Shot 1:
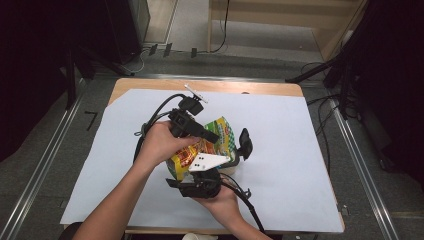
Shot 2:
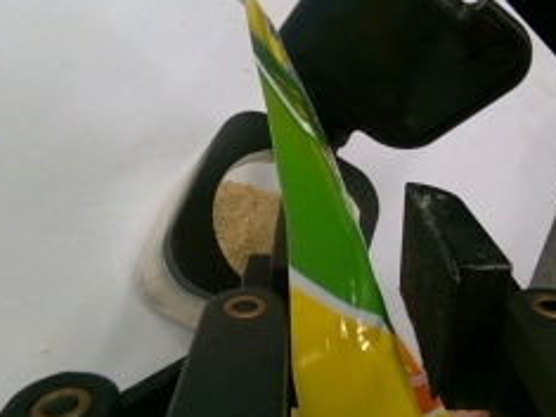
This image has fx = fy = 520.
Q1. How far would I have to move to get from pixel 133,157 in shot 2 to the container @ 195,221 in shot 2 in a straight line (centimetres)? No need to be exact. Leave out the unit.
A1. 10

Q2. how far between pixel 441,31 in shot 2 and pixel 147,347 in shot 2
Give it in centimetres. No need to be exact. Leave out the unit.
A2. 18

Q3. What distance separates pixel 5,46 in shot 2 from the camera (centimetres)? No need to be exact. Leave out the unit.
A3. 25

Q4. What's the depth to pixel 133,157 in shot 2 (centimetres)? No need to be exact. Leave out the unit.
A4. 26

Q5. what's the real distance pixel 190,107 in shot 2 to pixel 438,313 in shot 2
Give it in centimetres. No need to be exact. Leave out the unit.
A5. 22

